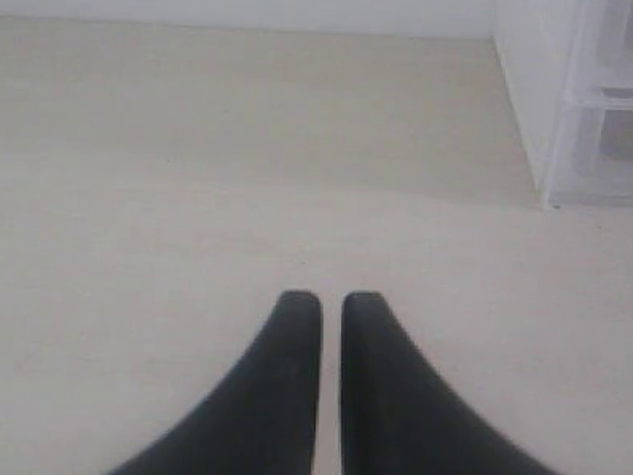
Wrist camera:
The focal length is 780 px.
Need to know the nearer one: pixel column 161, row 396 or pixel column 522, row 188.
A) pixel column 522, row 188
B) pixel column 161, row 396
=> B
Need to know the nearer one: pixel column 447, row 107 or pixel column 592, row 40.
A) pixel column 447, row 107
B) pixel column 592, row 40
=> B
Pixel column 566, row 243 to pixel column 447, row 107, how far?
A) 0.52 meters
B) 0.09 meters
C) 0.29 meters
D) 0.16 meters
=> D
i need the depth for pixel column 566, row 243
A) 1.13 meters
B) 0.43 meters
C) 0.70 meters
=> B
